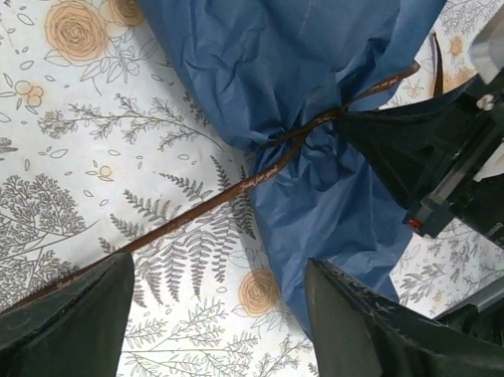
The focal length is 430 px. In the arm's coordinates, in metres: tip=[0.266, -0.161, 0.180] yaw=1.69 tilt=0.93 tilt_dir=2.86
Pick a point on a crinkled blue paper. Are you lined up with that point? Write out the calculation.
Crinkled blue paper: at (281, 42)
Going straight down, the gripper lands at: (109, 234)
Offset right in the picture ≈ 0.085 m
Offset up in the picture ≈ 0.121 m
Picture right, in the arm's axes = (cos(yaw), sin(yaw)) = (cos(1.69), sin(1.69)) = (-0.119, 0.993)
Picture up, in the arm's axes = (-sin(yaw), cos(yaw)) = (-0.993, -0.119)
Move = offset right × picture right + offset up × picture up = 0.085 × (-0.119, 0.993) + 0.121 × (-0.993, -0.119) = (-0.130, 0.070) m
New position = tip + move = (0.266, -0.161) + (-0.130, 0.070) = (0.136, -0.091) m
Distance to move = √((-0.130)² + 0.070²) = 0.148 m
Lined up (within 0.02 m)? 0.148 ≥ 0.02, so no
